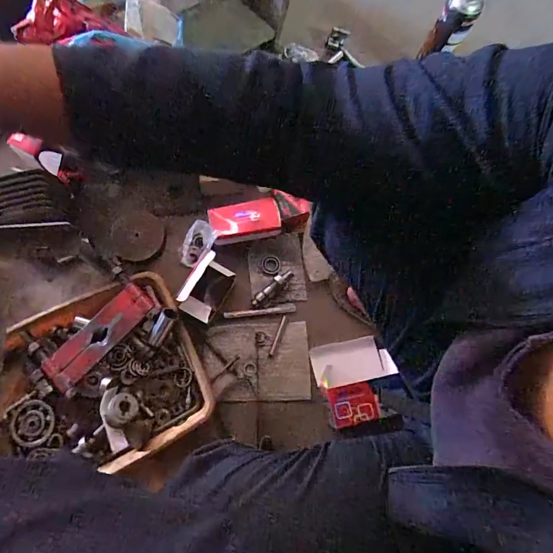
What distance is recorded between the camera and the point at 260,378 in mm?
677

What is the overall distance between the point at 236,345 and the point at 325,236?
1.124 ft

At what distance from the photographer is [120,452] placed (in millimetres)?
600

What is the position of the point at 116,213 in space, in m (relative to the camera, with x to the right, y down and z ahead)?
(-0.293, -0.115, 0.663)

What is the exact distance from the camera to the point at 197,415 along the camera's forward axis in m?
0.62

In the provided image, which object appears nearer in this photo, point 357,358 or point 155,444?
point 155,444

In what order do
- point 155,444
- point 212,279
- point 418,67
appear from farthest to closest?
point 212,279 > point 155,444 > point 418,67

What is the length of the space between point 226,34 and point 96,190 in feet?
1.45

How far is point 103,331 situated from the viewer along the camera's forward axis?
24.54 inches

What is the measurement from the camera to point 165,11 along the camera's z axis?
19.94 inches

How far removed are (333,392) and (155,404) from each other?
30.1 centimetres

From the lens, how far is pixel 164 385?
65.7 cm

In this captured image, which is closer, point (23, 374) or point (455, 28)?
point (23, 374)

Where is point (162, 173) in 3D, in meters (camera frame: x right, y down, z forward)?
(-0.206, -0.185, 0.654)

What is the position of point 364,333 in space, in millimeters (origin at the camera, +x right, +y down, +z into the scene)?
(158, 104, 706)

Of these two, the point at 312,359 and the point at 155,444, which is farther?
the point at 312,359

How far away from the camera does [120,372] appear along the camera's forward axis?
63.3 centimetres

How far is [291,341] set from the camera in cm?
69.9

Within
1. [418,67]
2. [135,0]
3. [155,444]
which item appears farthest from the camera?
[155,444]

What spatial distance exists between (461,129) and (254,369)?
0.52 m

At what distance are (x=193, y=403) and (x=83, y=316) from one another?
0.811 ft

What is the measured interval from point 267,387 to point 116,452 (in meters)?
0.26

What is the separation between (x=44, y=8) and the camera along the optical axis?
1.546ft
